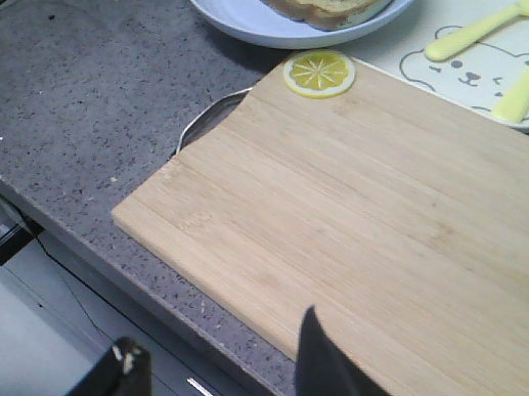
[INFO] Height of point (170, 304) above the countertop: 0.0 cm
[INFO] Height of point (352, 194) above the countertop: 1.6 cm
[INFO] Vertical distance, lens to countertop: 29.7 cm
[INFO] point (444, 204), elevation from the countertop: 1.6 cm
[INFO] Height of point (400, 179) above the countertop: 1.6 cm
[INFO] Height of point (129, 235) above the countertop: 0.0 cm
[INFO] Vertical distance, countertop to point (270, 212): 1.6 cm
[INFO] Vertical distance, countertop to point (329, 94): 1.9 cm
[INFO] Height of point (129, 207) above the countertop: 1.6 cm
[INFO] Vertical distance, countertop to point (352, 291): 1.6 cm
